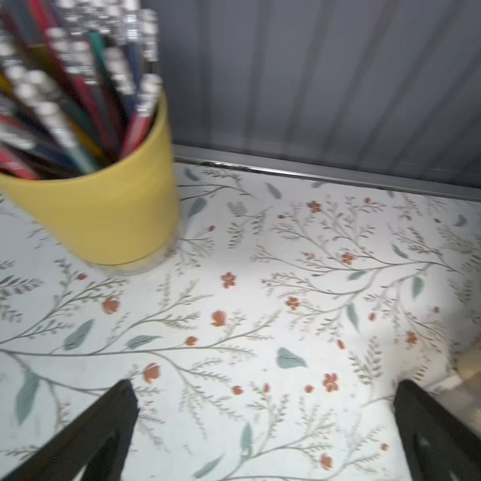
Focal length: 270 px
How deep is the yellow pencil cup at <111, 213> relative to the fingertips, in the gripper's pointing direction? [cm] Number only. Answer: 10.0
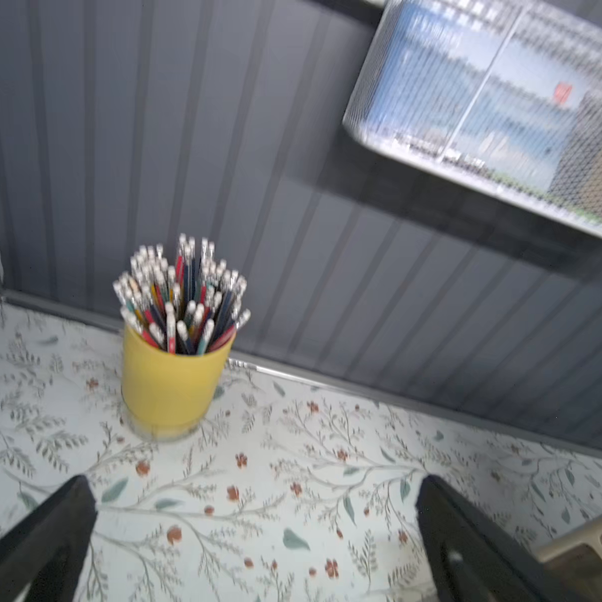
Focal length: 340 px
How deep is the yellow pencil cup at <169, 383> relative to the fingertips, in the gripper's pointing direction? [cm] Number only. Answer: 19.5
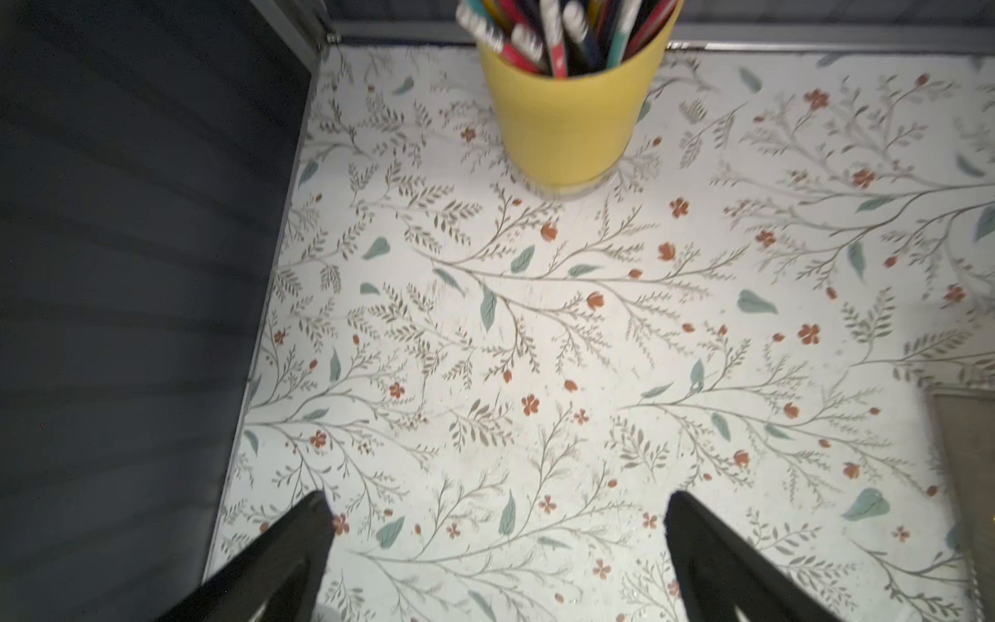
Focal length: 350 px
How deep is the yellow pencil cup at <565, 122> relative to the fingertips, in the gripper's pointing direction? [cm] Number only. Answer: 16.6
